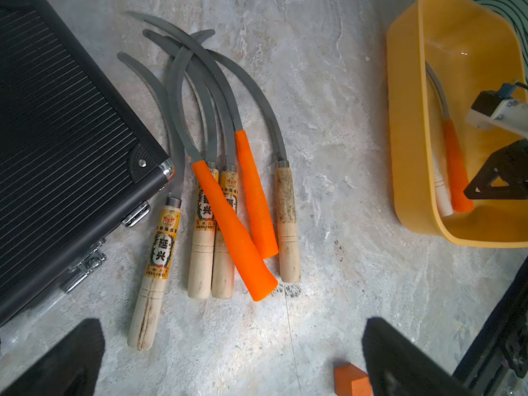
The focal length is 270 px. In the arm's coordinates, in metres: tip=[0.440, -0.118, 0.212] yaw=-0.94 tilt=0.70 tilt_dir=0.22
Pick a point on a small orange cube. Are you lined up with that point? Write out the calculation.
Small orange cube: pixel (351, 378)
Where the gripper would land, going straight down: (174, 259)
Offset right in the image ~ 0.210 m
Offset up in the image ~ -0.136 m
Image right, in the arm's axes = (cos(yaw), sin(yaw)) = (cos(-0.94), sin(-0.94)) = (0.590, -0.808)
Image up, in the arm's axes = (-sin(yaw), cos(yaw)) = (0.808, 0.590)
Move = offset right * image right + offset up * image up = 0.210 * (0.590, -0.808) + (-0.136) * (0.808, 0.590) = (0.014, -0.250) m
Goal = tip + move = (0.440, -0.118) + (0.014, -0.250) = (0.454, -0.368) m
Length of the move = sqrt(0.014**2 + (-0.250)**2) = 0.250 m
Lined up (within 0.02 m)? 0.250 >= 0.02, so no
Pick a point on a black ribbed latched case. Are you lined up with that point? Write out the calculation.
Black ribbed latched case: pixel (4, 143)
Where the gripper would land, going straight down: (174, 259)
Offset right in the image ~ -0.132 m
Offset up in the image ~ 0.090 m
Image right, in the arm's axes = (cos(yaw), sin(yaw)) = (cos(-0.94), sin(-0.94)) = (0.590, -0.808)
Image up, in the arm's axes = (-sin(yaw), cos(yaw)) = (0.808, 0.590)
Move = offset right * image right + offset up * image up = -0.132 * (0.590, -0.808) + 0.090 * (0.808, 0.590) = (-0.005, 0.160) m
Goal = tip + move = (0.440, -0.118) + (-0.005, 0.160) = (0.435, 0.042) m
Length of the move = sqrt((-0.005)**2 + 0.160**2) = 0.160 m
Lined up (within 0.02 m)? 0.160 >= 0.02, so no
